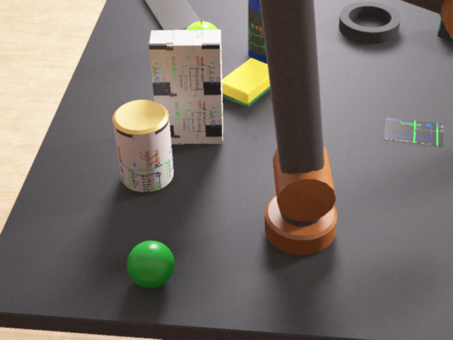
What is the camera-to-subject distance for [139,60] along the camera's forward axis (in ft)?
4.18

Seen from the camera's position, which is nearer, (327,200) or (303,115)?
(303,115)

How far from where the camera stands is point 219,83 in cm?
102.9

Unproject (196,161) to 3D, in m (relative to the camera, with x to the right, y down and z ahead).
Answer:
(-0.044, -0.012, 1.073)

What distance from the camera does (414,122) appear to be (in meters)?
1.13

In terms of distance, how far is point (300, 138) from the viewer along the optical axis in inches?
32.66

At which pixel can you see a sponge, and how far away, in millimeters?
(246, 83), 1171 millimeters

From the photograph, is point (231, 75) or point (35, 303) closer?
point (35, 303)

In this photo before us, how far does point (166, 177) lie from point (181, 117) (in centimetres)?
10.0

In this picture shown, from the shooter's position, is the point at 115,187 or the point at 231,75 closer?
the point at 115,187

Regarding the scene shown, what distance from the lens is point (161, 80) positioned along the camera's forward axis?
1.03m

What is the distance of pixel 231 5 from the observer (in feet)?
4.63

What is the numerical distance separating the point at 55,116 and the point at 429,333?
0.65 metres

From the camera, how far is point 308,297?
88.5 centimetres

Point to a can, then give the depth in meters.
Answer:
(144, 145), 0.965 meters

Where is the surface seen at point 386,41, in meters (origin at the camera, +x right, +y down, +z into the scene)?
(0.282, -0.226, 1.305)

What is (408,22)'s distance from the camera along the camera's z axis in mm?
1355

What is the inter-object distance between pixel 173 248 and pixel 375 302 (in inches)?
10.25

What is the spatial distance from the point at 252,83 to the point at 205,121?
13.7 cm
